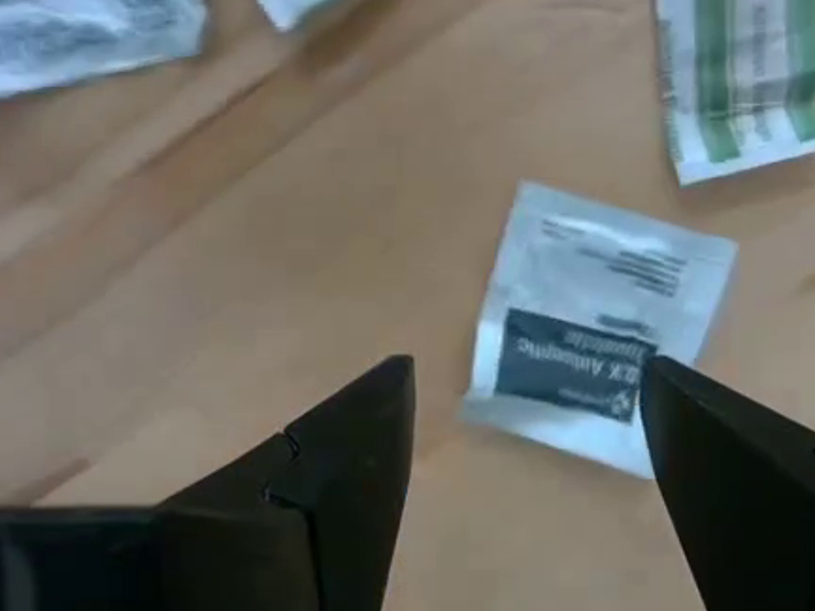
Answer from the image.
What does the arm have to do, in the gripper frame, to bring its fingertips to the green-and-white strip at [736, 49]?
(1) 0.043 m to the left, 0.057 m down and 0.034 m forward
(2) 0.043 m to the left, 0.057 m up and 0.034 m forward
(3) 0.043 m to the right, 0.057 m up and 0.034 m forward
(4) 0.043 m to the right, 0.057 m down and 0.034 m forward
3
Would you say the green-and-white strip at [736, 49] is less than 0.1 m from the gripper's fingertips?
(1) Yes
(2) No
1
